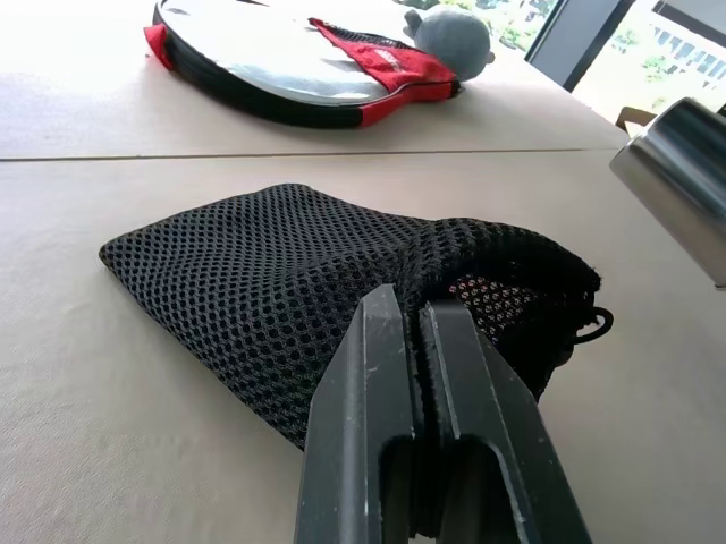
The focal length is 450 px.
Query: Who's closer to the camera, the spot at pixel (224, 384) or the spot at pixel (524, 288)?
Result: The spot at pixel (524, 288).
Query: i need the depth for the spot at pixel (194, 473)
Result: 12.4 cm.
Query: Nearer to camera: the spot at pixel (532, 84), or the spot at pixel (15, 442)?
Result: The spot at pixel (15, 442).
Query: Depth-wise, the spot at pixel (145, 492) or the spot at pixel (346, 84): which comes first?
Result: The spot at pixel (145, 492).
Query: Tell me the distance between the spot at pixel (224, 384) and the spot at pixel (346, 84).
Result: 26.5 cm.
